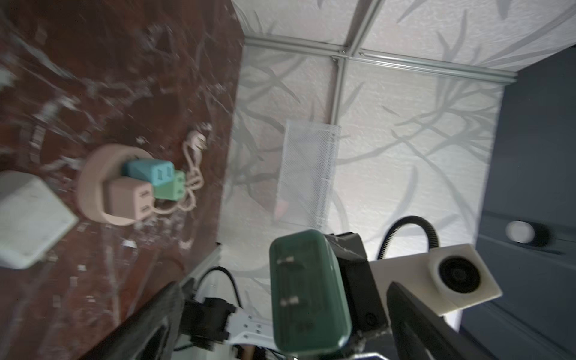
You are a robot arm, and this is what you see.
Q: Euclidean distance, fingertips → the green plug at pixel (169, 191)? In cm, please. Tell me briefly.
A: 27.6 cm, roughly.
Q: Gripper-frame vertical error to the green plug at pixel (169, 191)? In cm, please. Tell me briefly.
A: Move 6.4 cm down.
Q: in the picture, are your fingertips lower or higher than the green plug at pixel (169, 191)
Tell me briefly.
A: In the picture, the fingertips appear lower than the green plug at pixel (169, 191).
